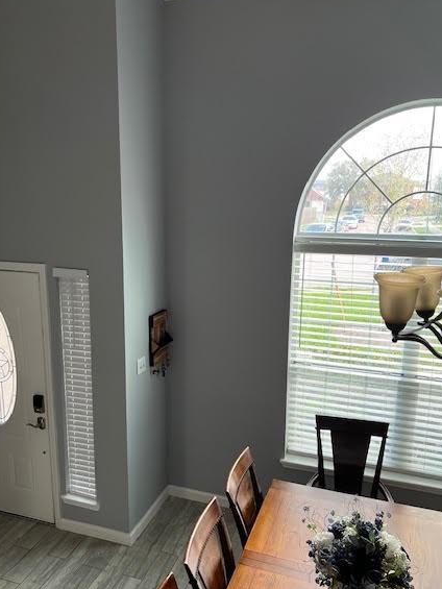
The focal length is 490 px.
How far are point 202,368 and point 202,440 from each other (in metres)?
0.62

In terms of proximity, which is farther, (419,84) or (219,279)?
(219,279)

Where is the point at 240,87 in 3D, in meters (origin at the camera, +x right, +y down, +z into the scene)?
(0.14, -1.47, 3.49)

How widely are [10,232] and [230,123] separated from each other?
5.80ft

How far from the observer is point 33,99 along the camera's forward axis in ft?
10.8

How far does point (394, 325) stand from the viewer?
186 centimetres

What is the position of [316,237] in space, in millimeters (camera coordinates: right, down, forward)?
(694, -416, 3549)

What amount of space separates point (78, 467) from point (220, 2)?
3525 millimetres

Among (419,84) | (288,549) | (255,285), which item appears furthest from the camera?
(255,285)

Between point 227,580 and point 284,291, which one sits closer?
point 227,580

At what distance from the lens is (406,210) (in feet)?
10.9

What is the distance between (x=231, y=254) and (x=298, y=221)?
0.55 metres

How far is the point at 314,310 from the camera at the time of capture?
3.62 m

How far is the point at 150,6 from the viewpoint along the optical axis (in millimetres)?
3434

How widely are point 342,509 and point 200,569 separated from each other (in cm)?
99

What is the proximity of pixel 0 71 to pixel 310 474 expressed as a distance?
3.66 metres

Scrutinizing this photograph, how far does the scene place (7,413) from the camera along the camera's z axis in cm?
379

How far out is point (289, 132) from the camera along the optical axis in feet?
11.2

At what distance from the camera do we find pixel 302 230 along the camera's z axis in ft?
11.8

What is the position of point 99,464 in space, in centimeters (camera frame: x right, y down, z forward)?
(-90, 126, 357)

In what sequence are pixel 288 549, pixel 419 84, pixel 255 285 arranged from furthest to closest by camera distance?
pixel 255 285 > pixel 419 84 > pixel 288 549

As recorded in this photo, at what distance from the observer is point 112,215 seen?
10.6 feet

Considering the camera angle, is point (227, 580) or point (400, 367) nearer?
point (227, 580)
